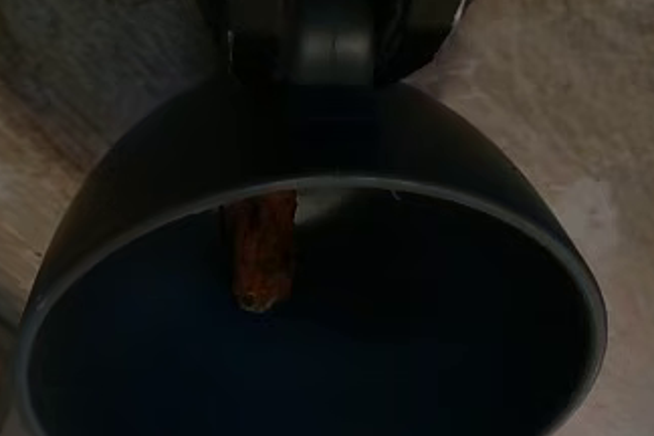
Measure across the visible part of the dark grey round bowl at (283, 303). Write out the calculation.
Real span ≈ 7.6 cm
Endpoints: (32, 300), (603, 307)
Span in the image = √((603 - 32)² + (307 - 300)²) = 571 px
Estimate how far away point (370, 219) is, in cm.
17.3
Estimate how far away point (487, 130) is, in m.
0.188
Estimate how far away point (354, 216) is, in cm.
17.5
